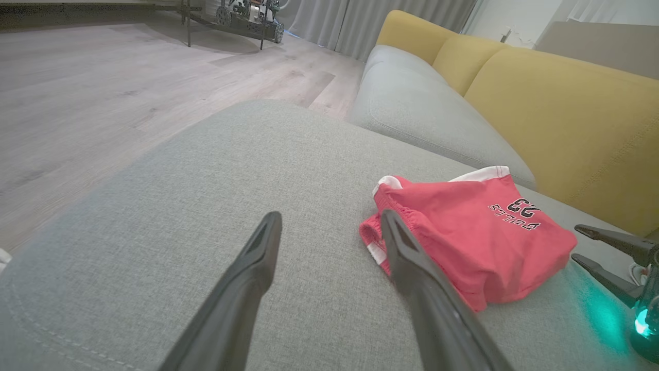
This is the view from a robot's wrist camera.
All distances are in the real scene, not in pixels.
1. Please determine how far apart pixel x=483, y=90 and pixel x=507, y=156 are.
About 2.4 feet
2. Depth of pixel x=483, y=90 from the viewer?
About 4.2 feet
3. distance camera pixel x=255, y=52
About 6.6 feet
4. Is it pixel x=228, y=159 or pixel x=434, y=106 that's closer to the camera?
Pixel x=228, y=159
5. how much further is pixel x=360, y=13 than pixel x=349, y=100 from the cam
About 3.8 feet
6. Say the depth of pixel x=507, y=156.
About 2.3 feet
